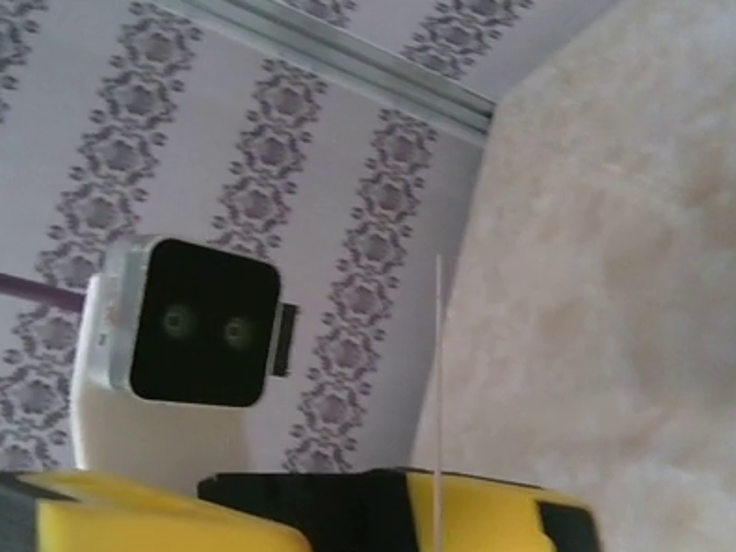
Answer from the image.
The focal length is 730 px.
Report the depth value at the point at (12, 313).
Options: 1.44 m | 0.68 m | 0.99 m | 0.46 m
0.68 m
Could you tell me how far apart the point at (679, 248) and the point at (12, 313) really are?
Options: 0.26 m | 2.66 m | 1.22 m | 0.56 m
0.56 m
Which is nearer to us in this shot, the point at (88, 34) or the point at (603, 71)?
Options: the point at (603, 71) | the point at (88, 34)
the point at (603, 71)
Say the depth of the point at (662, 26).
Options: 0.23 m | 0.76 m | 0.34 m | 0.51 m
0.51 m
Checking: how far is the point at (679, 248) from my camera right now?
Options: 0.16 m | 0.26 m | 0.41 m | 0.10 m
0.41 m
